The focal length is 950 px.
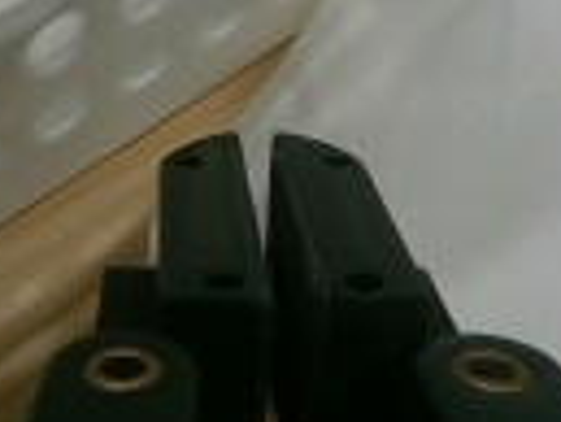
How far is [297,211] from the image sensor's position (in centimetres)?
9.0

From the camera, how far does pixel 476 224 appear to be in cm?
16.2

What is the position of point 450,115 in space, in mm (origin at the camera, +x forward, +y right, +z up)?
(171, 29, 17)

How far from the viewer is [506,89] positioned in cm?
17.5

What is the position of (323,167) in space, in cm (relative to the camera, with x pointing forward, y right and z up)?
(9.9, 0.4, 0.5)

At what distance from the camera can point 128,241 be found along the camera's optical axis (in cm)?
15.6

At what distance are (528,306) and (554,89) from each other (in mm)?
43

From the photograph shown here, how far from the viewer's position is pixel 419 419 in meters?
0.072

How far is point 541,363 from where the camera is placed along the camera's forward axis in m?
0.075

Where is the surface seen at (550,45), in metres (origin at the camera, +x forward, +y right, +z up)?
(0.181, 0.049, 0.031)

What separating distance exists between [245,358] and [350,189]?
0.077 ft

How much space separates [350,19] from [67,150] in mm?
62

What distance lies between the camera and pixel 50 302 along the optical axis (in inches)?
5.88

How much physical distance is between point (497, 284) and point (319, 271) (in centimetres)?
8.3

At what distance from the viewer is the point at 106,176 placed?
0.161 metres

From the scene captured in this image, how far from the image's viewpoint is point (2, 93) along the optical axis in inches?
4.87
